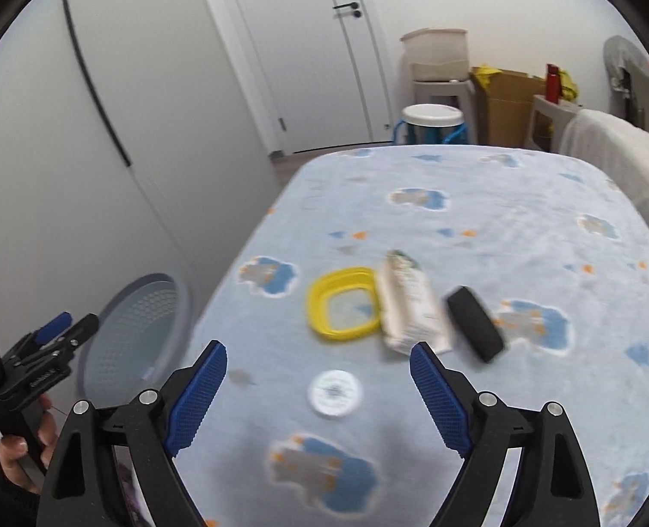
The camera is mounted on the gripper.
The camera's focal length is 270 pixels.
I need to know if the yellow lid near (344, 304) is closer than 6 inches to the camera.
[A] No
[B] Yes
[A] No
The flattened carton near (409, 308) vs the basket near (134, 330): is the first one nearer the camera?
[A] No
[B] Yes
[B] Yes
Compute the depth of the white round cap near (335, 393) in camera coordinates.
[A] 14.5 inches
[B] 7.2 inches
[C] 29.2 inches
[B] 7.2 inches
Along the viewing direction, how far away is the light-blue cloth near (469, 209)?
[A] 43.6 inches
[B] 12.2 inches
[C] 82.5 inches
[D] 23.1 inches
[B] 12.2 inches
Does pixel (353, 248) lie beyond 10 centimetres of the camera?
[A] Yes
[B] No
[A] Yes
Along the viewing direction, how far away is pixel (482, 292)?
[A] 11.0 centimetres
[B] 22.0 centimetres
[B] 22.0 centimetres
